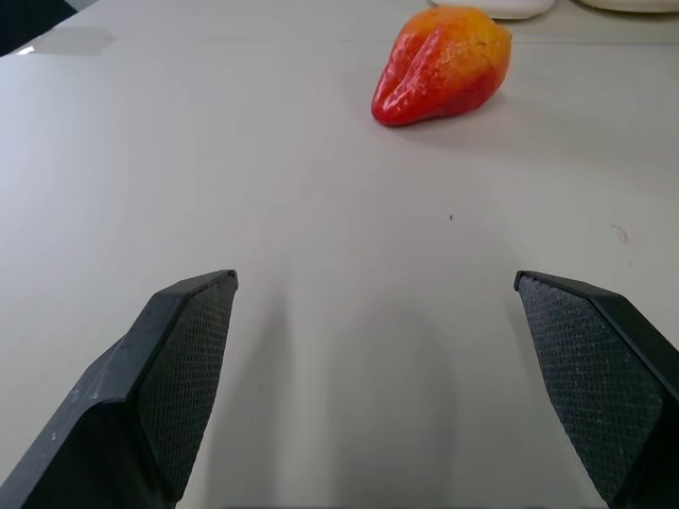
Between point column 351, row 292 and point column 151, row 469, the one that comes first in depth is point column 151, row 469.
The depth at point column 413, row 448 is 4.0 inches.
Weighing point column 308, row 283 against point column 367, row 362 for camera distance, the nearer is point column 367, row 362.
The camera is separated from point column 343, row 373 by 4.6 inches.
Measured from the camera, point column 345, row 319 is 5.1 inches away.
The distance separating point column 413, row 448 and point column 345, row 319 is roughly 1.6 inches.
